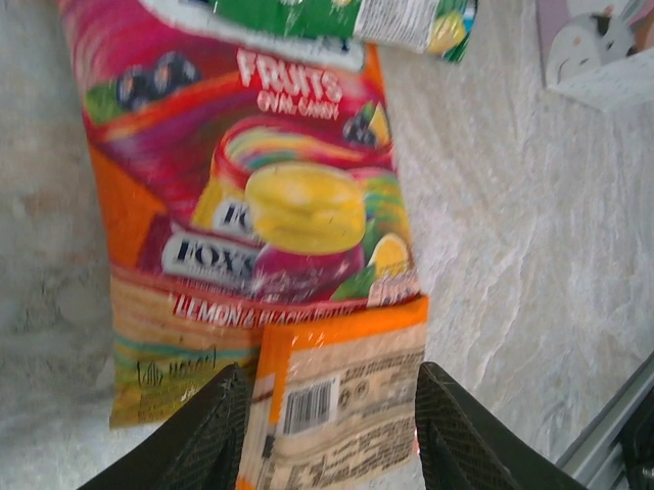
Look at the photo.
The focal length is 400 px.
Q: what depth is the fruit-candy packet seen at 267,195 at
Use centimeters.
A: 12.3 cm
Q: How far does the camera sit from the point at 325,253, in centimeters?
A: 13.7 cm
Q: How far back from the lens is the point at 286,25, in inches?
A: 5.5 in
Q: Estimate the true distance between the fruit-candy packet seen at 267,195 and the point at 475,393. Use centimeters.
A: 17.6 cm
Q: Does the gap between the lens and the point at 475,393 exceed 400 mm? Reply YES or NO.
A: NO
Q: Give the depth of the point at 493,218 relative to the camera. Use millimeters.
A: 248 mm
